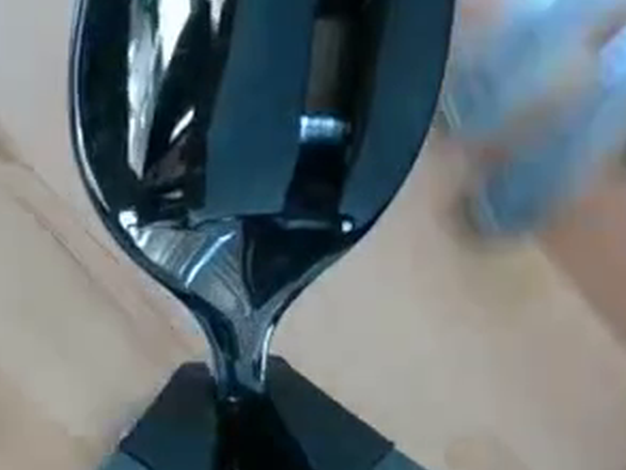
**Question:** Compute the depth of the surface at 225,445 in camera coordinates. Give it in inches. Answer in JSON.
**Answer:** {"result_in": 3.1}

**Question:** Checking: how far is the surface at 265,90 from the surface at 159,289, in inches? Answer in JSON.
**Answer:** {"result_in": 4.5}

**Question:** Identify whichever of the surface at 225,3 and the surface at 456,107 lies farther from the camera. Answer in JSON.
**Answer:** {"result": "surface at 456,107"}

